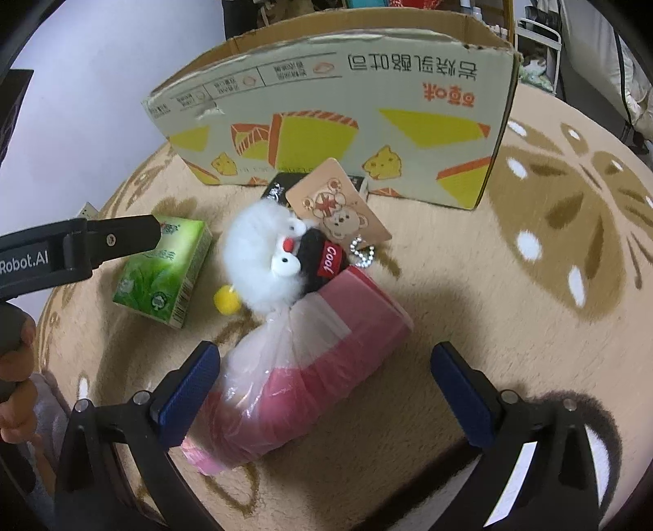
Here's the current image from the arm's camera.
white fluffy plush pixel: (265, 257)
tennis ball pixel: not in this picture
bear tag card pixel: (339, 204)
